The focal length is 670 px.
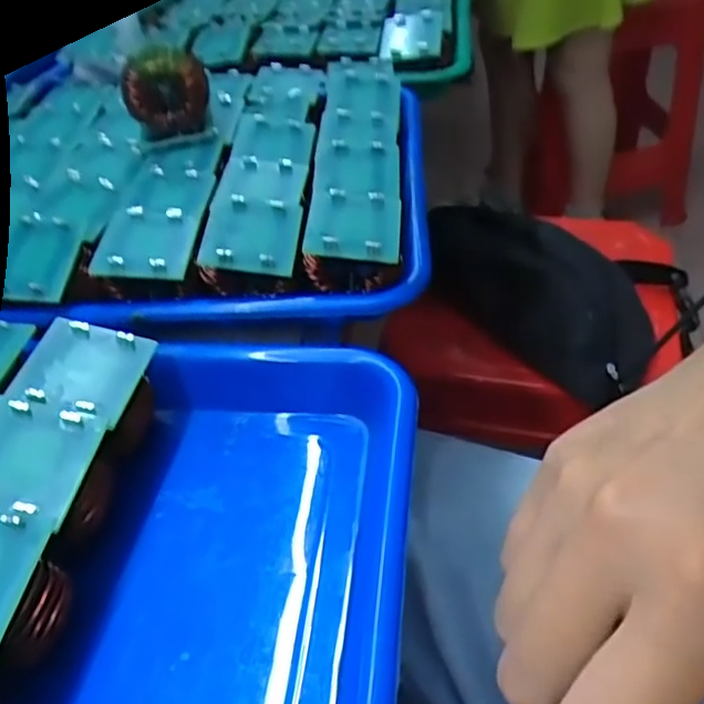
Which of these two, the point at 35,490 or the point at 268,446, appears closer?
the point at 35,490

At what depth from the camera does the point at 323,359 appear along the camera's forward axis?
290mm

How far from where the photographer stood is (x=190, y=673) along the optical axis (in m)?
0.225

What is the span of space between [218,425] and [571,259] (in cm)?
49.7

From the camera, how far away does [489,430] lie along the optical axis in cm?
68.0

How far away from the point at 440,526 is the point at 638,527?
304mm

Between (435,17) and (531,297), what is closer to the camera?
(435,17)

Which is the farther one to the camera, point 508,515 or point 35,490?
point 508,515

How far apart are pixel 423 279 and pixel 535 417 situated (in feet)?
1.225

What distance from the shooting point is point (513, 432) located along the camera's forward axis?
67.2 centimetres

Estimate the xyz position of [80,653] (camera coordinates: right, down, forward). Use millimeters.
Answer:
(-93, 103, 230)

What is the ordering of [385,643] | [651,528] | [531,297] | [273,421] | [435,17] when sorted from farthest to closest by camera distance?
[531,297]
[435,17]
[273,421]
[385,643]
[651,528]

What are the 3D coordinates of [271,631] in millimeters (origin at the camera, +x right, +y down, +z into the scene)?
(-28, 97, 233)

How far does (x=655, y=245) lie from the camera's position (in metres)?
0.819

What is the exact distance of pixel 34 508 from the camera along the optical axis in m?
0.228

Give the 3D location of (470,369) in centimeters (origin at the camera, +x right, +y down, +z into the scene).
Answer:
(11.5, 1.7, 64.9)

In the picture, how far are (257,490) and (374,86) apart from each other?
29.1 centimetres

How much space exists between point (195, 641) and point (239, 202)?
0.207m

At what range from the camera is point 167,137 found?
1.352 feet

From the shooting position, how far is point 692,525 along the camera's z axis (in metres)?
0.130

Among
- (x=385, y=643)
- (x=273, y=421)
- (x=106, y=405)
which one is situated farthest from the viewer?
(x=273, y=421)

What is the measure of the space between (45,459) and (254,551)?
0.271 feet

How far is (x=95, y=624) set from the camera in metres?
0.237
